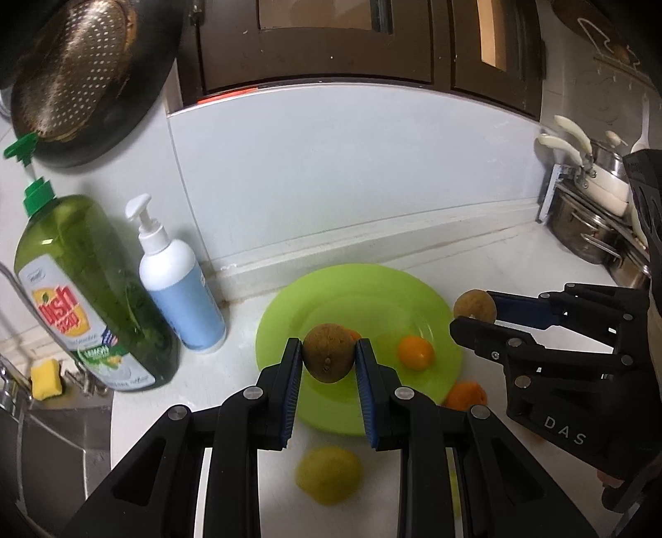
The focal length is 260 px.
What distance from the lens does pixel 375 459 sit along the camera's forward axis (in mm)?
177

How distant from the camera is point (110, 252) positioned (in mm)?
161

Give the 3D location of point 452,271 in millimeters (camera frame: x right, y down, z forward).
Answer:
(188, -14, 351)

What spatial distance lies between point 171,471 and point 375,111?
33.1 cm

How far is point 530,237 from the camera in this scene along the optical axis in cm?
42.4

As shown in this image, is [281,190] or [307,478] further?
[281,190]

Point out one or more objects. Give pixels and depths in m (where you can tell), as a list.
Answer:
- green dish soap bottle (89, 298)
- yellow sponge (46, 379)
- rack (549, 192)
- brown round fruit (329, 358): 0.108 m
- green plate (372, 290): 0.316 m
- white pump bottle (178, 290): 0.198 m

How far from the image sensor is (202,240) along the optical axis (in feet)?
0.91

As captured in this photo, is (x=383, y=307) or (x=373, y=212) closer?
(x=383, y=307)

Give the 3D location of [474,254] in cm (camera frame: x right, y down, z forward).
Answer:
(25.1, -4.6, 38.2)

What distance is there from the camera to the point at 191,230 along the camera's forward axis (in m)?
0.26

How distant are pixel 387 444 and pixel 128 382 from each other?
10.80 inches

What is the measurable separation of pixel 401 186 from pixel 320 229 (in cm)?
12.7

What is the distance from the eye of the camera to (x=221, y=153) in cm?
22.3

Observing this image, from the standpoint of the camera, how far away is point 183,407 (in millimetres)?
67

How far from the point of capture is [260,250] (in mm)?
315

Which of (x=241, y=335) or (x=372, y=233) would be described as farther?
(x=372, y=233)

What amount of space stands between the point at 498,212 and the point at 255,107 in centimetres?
46.1
